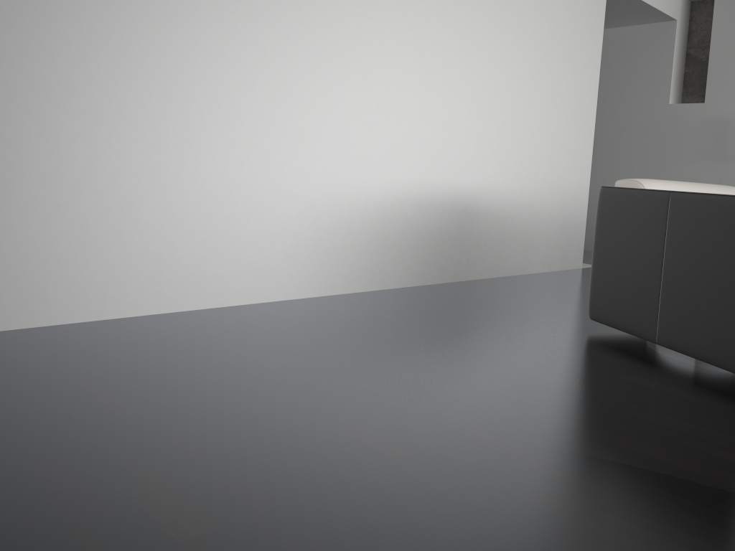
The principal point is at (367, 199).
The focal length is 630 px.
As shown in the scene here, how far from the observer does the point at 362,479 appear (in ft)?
4.38

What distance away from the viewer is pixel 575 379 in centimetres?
213

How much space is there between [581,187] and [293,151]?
2.79m

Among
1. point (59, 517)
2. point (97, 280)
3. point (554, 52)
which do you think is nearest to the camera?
point (59, 517)

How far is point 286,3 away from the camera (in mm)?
2897

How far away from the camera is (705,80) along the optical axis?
19.6 feet

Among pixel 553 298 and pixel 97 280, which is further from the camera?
pixel 553 298

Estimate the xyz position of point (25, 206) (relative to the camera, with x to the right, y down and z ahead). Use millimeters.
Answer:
(-1201, 23, 2219)

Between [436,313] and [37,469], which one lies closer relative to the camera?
[37,469]

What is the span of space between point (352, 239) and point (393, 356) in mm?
1134

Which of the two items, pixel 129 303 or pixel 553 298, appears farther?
pixel 553 298

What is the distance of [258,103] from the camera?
284 centimetres

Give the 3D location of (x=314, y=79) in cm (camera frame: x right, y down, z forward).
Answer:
(-26, -58, 304)

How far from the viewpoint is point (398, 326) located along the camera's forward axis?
268 centimetres

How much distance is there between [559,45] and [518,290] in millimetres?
1876

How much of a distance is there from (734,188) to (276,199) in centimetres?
210

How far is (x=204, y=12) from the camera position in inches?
103

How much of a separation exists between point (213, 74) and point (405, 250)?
59.1 inches

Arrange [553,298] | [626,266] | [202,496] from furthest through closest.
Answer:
[553,298] > [626,266] > [202,496]

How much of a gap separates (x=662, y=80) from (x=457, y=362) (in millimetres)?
4820

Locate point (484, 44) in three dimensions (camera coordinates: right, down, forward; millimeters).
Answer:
(731, -965, 3935)

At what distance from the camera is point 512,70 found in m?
4.16

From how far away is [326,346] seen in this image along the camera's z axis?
90.9 inches
